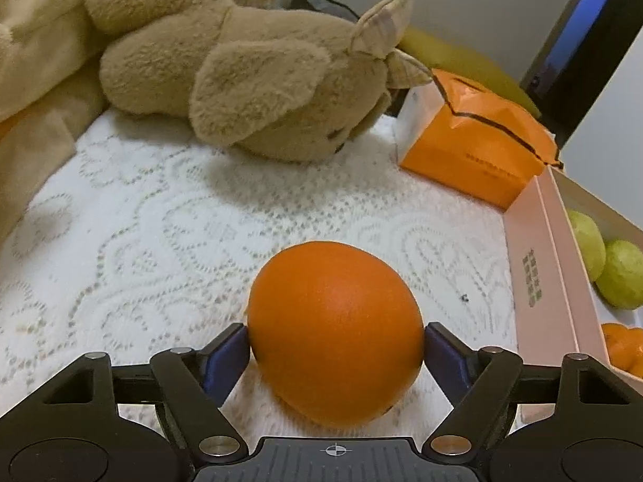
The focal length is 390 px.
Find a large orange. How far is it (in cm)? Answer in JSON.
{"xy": [334, 320], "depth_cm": 12.0}
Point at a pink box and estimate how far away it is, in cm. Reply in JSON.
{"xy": [562, 313], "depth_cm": 20.1}
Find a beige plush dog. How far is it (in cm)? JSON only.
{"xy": [285, 85], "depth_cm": 19.5}
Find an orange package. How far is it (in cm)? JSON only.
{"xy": [465, 137], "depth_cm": 29.7}
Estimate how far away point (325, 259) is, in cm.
13.6
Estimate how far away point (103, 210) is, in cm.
19.6
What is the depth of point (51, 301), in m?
0.15
